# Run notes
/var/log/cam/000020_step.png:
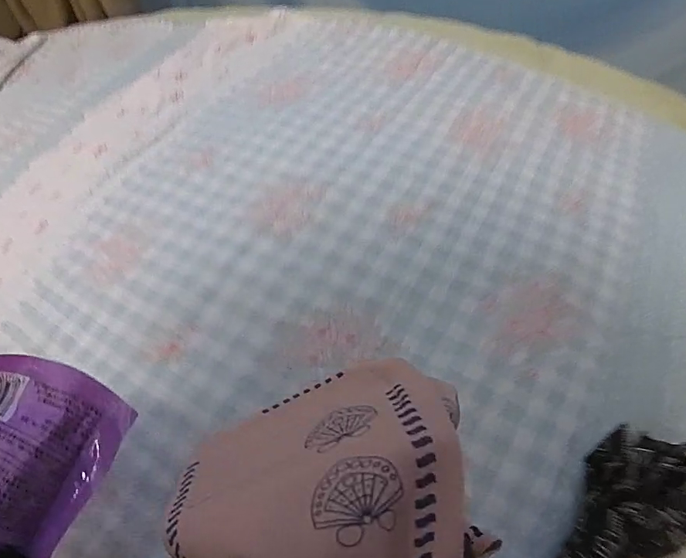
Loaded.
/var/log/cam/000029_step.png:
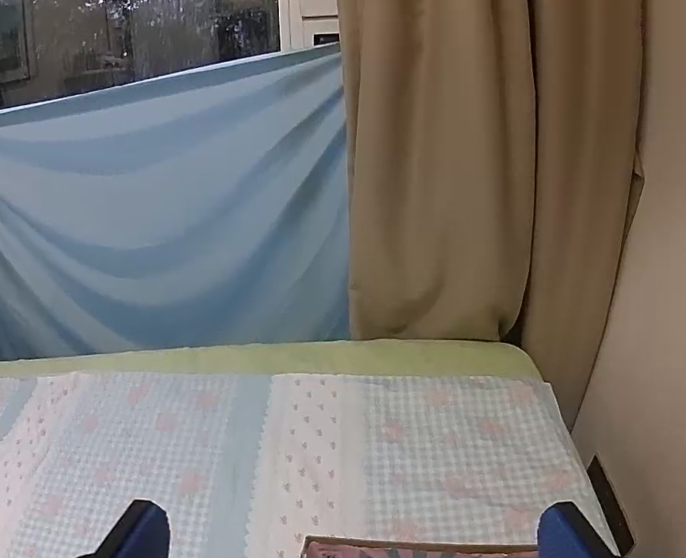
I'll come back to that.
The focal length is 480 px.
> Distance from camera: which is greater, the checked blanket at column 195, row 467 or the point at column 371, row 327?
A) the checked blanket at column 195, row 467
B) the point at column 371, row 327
B)
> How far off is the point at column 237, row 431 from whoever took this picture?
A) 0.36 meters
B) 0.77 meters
B)
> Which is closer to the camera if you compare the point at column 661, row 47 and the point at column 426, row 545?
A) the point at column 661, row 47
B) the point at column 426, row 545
B)
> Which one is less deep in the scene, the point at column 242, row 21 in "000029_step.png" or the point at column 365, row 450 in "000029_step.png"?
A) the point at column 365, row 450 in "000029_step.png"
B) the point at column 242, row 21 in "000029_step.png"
A)
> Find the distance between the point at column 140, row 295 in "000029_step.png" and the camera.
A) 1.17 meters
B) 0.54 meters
A)
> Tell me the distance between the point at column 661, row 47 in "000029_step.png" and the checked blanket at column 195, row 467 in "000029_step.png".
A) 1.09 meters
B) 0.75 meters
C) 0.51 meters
A)
